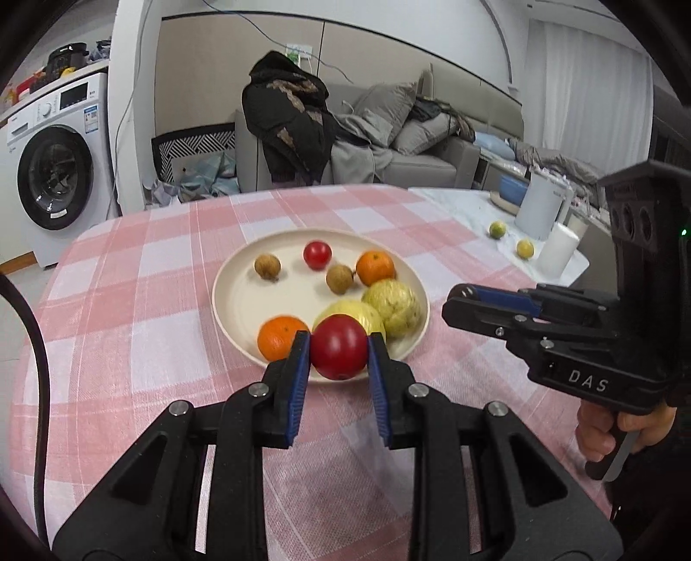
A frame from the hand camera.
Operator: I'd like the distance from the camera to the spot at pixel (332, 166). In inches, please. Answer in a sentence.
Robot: Along the camera's viewing axis, the spot at pixel (332, 166) is 41.5 in out.
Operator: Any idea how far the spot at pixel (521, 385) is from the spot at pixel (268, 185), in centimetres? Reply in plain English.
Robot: Straight-line distance, the spot at pixel (521, 385) to the spot at pixel (268, 185): 98.1 cm.
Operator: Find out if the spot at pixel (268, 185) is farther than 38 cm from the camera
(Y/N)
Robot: Y
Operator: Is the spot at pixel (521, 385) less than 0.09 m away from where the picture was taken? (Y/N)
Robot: N
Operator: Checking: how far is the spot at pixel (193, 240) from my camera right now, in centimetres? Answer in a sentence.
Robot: The distance from the camera to the spot at pixel (193, 240) is 31.5 cm.
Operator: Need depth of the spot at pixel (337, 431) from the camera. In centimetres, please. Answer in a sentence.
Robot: Along the camera's viewing axis, the spot at pixel (337, 431) is 15.7 cm out.
